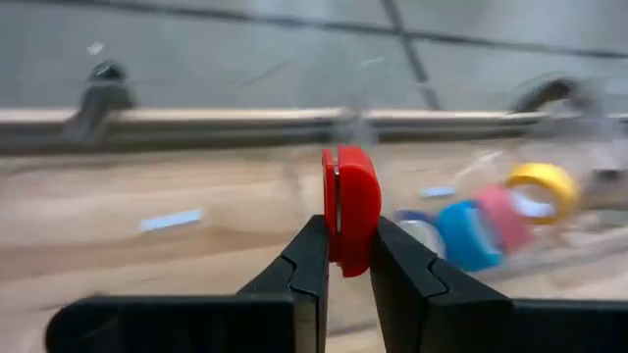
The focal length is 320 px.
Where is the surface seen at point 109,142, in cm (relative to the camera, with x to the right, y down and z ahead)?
(-16.5, -3.0, 25.2)

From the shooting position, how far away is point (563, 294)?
0.319 meters

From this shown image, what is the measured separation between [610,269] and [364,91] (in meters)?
0.344

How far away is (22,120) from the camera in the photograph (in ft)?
0.765

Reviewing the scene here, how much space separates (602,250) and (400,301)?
43.6cm

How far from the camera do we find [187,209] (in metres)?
0.255

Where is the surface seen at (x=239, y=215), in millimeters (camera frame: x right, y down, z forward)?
(-64, 30, 265)

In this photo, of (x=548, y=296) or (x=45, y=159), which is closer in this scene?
(x=45, y=159)

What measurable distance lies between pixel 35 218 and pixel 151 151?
0.296ft

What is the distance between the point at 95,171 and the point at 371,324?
0.250 metres

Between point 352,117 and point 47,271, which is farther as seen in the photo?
point 352,117

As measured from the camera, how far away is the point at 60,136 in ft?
0.784

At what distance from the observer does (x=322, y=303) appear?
71mm

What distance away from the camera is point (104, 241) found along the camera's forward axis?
22.8 centimetres

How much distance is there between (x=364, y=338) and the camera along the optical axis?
9.74 inches

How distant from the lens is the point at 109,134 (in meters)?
0.250

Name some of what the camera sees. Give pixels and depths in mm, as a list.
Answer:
- red staple remover (350,208): 92 mm

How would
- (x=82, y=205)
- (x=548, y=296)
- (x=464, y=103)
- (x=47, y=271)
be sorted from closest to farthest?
(x=47, y=271) < (x=82, y=205) < (x=548, y=296) < (x=464, y=103)
